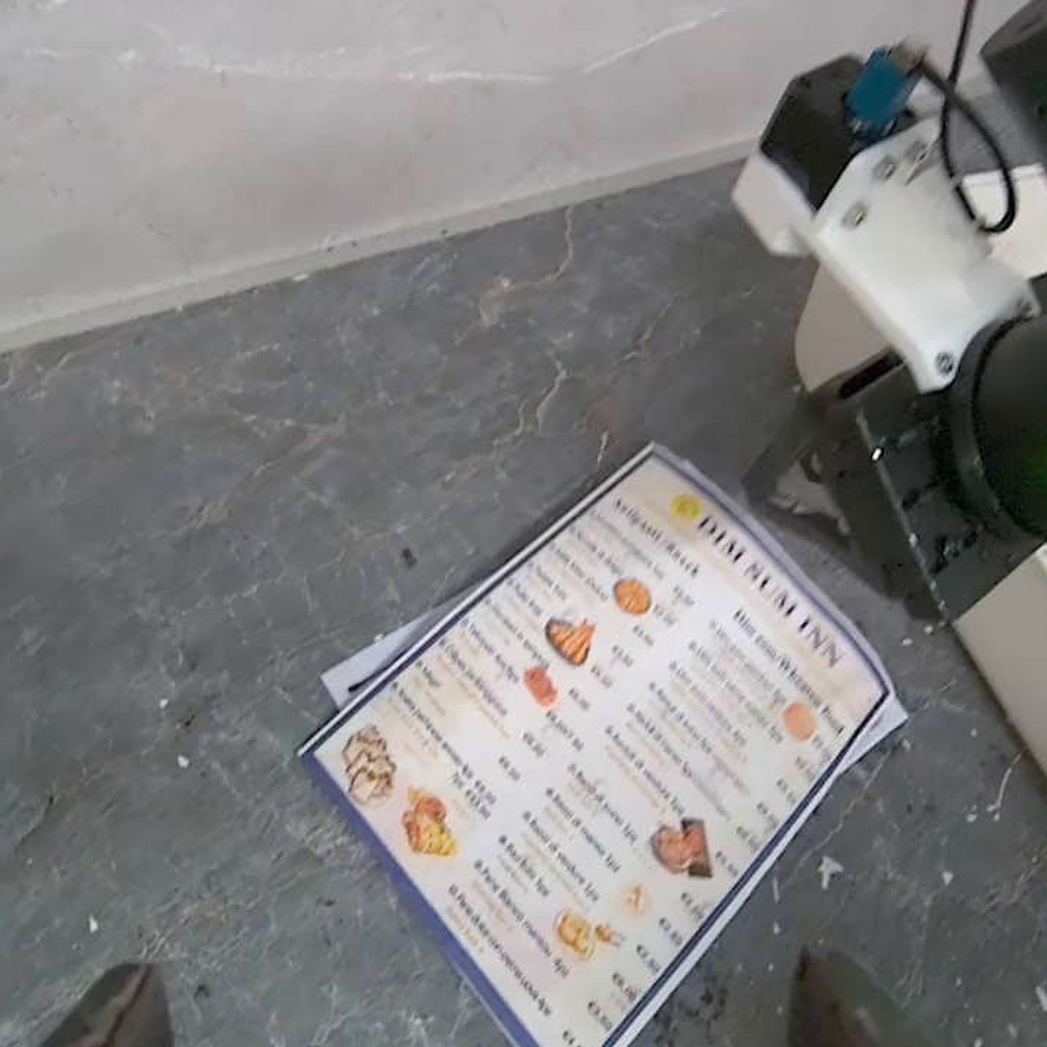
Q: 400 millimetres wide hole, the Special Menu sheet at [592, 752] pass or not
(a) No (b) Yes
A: (b)
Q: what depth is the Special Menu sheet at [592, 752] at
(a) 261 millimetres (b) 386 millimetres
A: (b)
